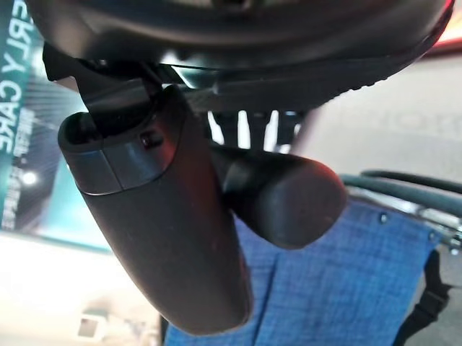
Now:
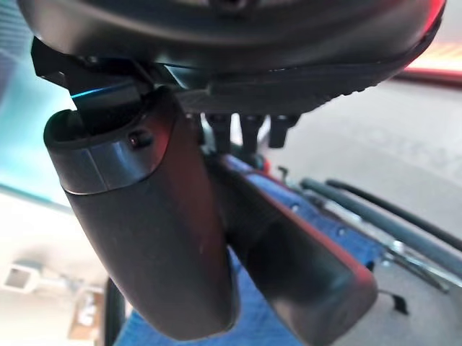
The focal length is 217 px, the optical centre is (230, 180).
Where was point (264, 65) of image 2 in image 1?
on the gripper
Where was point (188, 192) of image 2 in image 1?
moved
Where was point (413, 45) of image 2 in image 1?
on the gripper
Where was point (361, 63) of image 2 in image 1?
on the gripper
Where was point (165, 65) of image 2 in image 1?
moved
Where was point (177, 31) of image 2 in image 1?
on the gripper
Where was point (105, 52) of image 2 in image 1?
on the gripper
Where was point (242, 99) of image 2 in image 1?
on the gripper
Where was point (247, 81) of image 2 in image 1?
on the gripper
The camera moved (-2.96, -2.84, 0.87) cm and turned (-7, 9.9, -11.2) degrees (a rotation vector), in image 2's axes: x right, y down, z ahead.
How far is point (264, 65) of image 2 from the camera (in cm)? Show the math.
Same point in image 1: it moves with the camera, so can't triangulate
Estimated depth ≈ 5.4 cm
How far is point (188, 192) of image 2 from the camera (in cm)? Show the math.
Same point in image 1: it moved, so can't triangulate
Estimated depth ≈ 6.5 cm
